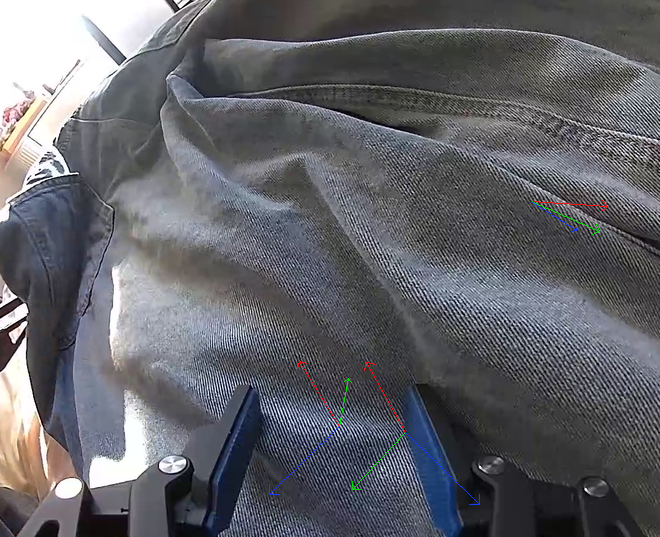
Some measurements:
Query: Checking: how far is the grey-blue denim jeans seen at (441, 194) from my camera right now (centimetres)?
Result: The distance from the camera to the grey-blue denim jeans seen at (441, 194) is 11.7 cm.
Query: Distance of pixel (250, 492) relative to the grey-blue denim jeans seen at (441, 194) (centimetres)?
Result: The estimated distance from pixel (250, 492) to the grey-blue denim jeans seen at (441, 194) is 12.0 cm.
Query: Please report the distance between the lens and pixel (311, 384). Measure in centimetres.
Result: The camera depth at pixel (311, 384) is 12.5 cm.
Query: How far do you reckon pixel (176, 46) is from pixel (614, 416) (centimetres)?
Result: The segment joining pixel (176, 46) and pixel (614, 416) has a length of 35.1 cm.
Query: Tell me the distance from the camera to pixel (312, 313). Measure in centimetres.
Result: The distance from the camera to pixel (312, 313) comes out to 13.1 cm.
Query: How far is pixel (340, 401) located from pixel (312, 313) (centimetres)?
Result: Pixel (340, 401) and pixel (312, 313) sit about 3.3 cm from each other.
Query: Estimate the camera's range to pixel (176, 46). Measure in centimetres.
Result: The distance between the lens and pixel (176, 46) is 25.0 cm.
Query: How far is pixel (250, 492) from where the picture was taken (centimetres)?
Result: From the lens, pixel (250, 492) is about 10.9 cm away.
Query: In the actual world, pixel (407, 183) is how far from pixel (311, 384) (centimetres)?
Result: The straight-line distance between pixel (407, 183) and pixel (311, 384) is 7.7 cm.
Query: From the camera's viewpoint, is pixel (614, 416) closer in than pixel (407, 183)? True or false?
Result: true
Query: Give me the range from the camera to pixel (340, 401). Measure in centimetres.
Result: The distance from the camera to pixel (340, 401) comes out to 12.0 cm.
